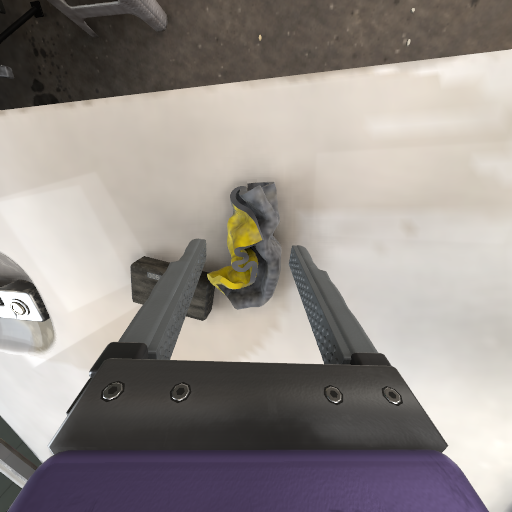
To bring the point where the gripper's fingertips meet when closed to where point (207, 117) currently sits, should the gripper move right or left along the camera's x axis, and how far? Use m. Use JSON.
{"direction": "left", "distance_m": 0.031}

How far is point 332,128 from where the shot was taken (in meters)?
0.156

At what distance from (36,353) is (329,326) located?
43.8 cm

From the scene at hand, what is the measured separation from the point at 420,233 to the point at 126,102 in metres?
0.253

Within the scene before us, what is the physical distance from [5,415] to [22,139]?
54.2cm

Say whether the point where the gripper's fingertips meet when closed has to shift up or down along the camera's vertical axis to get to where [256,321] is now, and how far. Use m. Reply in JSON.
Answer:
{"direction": "down", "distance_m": 0.073}

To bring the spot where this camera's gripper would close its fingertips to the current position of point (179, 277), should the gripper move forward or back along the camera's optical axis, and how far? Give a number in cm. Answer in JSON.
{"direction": "back", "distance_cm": 5.6}

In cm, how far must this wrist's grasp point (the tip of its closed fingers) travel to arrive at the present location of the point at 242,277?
2.9

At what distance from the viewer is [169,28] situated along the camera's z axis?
828mm

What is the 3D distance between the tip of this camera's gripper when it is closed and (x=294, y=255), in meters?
0.035

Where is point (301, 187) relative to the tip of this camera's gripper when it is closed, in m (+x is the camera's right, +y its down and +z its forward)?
(0.042, -0.052, 0.007)

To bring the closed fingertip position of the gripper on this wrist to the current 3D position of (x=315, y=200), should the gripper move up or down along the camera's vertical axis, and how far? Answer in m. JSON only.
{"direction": "up", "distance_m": 0.042}

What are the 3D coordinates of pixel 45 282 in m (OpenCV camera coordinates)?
(-0.251, 0.032, 0.262)

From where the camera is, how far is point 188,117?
0.168m

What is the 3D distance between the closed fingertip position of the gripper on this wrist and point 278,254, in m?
0.025

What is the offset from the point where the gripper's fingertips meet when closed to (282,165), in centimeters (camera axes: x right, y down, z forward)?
(2.6, -6.7, 0.3)

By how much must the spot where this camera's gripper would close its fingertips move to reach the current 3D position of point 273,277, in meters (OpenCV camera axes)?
(0.020, 0.020, 0.009)

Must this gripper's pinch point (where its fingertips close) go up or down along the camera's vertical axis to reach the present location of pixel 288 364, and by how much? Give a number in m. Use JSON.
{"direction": "down", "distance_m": 0.033}

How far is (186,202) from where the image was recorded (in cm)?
19.5

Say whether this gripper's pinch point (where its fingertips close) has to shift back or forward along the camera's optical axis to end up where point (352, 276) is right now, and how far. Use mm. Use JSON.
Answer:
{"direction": "forward", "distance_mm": 29}
